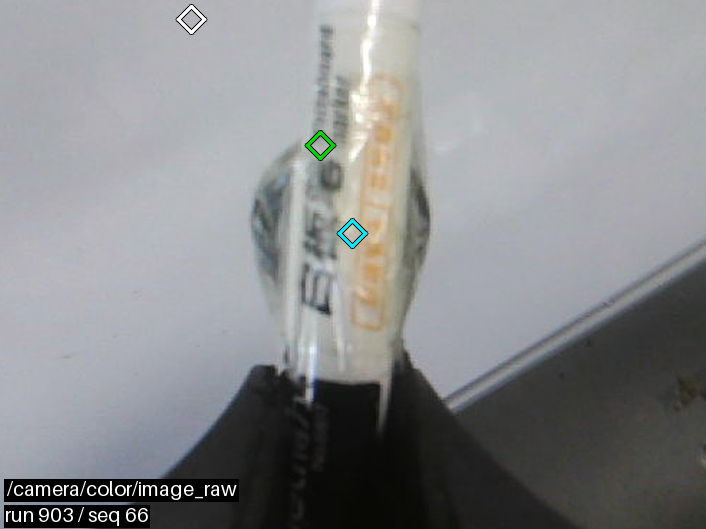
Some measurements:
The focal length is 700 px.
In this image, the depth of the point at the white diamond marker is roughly 0.275 meters.
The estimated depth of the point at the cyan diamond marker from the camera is 0.102 meters.
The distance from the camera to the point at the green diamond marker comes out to 0.102 meters.
